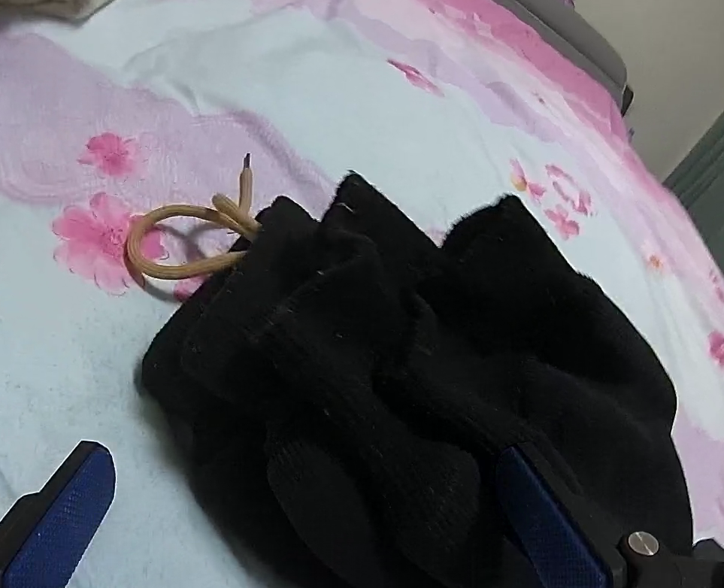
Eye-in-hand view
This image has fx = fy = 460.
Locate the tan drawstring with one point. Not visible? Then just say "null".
178,272

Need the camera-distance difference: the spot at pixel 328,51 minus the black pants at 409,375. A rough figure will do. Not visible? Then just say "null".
Around 10 inches deeper.

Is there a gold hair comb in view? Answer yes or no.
no

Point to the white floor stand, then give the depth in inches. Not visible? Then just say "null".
null

